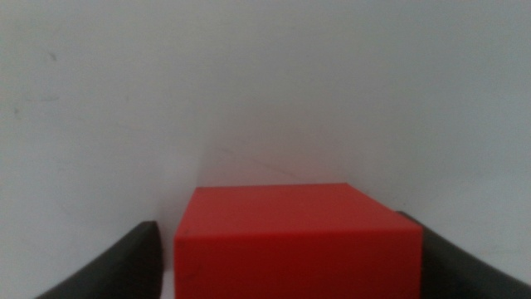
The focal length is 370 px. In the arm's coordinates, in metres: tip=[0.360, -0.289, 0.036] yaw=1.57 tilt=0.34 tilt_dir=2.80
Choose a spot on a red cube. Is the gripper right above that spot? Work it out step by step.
Red cube: pixel (296, 241)
Going straight down, the gripper lands at: (281, 241)
Offset right in the picture ≈ -0.002 m
Offset up in the picture ≈ 0.010 m
Picture right, in the arm's axes = (cos(yaw), sin(yaw)) = (cos(1.57), sin(1.57)) = (0.001, 1.000)
Picture up, in the arm's axes = (-sin(yaw), cos(yaw)) = (-1.000, 0.001)
Move = offset right × picture right + offset up × picture up = -0.002 × (0.001, 1.000) + 0.010 × (-1.000, 0.001) = (-0.010, -0.002) m
Target = tip + move = (0.360, -0.289) + (-0.010, -0.002) = (0.350, -0.291) m
Length of the move = √((-0.010)² + (-0.002)²) = 0.010 m
Lined up (within 0.02 m)? 0.010 < 0.02, so yes
